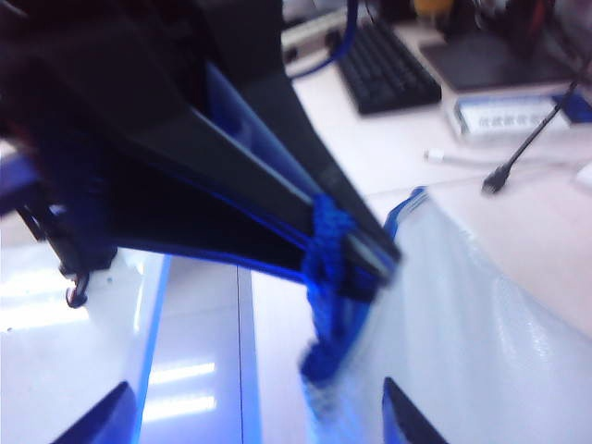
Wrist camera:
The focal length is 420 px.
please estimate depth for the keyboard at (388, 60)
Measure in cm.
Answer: Close to 76 centimeters.
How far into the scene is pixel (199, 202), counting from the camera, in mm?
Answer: Roughly 113 millimeters.
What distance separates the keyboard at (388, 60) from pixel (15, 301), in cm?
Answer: Best guess: 68 centimeters.
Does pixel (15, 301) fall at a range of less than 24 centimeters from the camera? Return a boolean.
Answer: False
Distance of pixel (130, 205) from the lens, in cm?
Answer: About 12 centimeters from the camera.
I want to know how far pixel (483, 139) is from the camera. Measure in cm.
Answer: About 59 centimeters from the camera.
